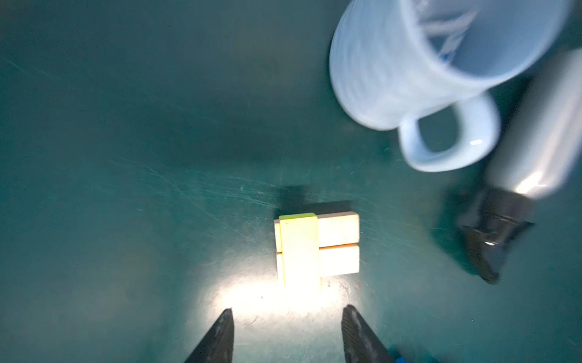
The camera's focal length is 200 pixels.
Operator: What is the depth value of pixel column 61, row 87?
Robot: around 15.4 centimeters
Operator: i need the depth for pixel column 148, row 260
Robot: around 17.9 centimeters
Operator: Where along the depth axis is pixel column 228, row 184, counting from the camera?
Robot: around 17.7 centimeters
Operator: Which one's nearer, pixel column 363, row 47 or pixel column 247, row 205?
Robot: pixel column 363, row 47
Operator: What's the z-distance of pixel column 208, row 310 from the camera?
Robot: around 19.1 centimeters
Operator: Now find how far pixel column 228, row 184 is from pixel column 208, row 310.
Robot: around 11.1 centimeters
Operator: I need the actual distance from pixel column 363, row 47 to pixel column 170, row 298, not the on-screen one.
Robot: around 23.5 centimeters
